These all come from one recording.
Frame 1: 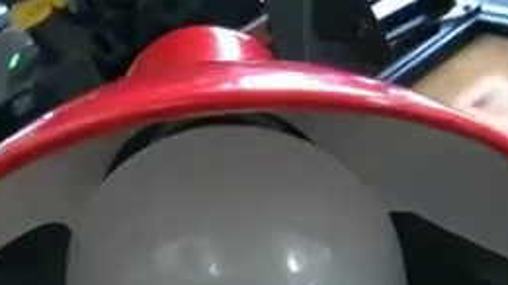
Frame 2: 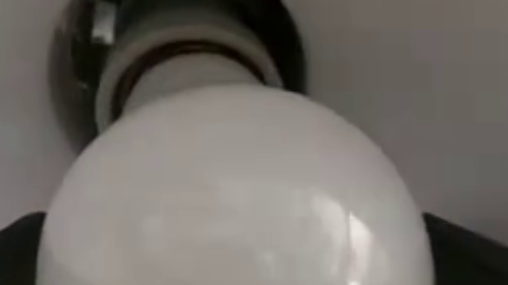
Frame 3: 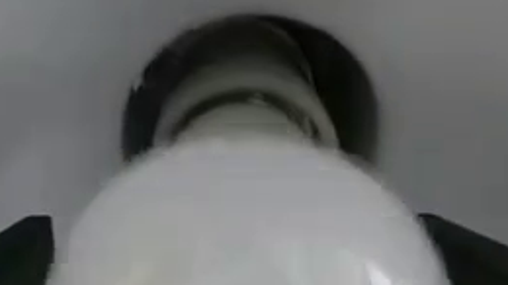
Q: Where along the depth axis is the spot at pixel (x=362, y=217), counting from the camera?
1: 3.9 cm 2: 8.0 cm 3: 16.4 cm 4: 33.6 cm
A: 2
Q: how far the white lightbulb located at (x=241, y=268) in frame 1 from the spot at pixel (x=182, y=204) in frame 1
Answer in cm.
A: 1.2 cm
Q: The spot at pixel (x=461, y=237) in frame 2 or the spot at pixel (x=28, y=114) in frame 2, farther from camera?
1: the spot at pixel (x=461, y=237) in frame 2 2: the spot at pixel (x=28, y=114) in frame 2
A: 2
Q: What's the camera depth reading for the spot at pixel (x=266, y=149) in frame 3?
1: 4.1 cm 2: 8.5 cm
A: 2
